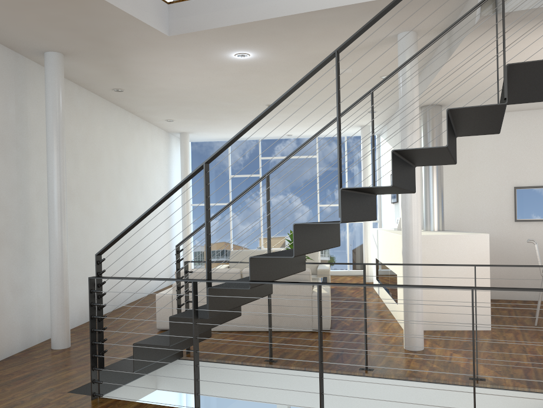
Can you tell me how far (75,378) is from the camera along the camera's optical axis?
3.41 metres

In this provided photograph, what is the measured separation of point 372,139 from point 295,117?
4.04 m

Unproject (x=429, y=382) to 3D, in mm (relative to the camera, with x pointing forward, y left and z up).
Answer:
(3235, -990, -1115)

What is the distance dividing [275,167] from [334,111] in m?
3.59

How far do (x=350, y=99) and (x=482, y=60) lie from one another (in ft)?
7.58

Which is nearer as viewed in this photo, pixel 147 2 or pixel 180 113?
pixel 147 2

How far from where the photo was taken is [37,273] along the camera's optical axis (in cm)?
443

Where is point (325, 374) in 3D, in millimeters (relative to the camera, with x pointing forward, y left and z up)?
(3466, -365, -1143)

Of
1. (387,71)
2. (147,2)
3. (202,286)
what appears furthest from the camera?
(387,71)

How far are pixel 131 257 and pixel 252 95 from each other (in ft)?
8.30

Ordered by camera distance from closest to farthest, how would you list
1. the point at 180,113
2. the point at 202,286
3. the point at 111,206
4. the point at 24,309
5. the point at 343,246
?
the point at 24,309 < the point at 202,286 < the point at 111,206 < the point at 180,113 < the point at 343,246

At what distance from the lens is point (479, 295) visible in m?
4.55

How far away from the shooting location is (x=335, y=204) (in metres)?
9.08

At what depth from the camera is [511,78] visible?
2472mm

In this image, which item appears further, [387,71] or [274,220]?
[274,220]

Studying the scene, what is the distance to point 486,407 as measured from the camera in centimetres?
309

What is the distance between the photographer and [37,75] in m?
4.55

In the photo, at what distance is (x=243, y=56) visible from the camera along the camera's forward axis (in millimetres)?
4468

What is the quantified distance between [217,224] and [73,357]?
5451 mm

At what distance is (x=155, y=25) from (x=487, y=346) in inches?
136

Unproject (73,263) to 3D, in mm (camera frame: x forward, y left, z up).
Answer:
(5067, 1928, -582)

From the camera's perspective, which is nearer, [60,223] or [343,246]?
[60,223]

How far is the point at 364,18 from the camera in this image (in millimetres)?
3691
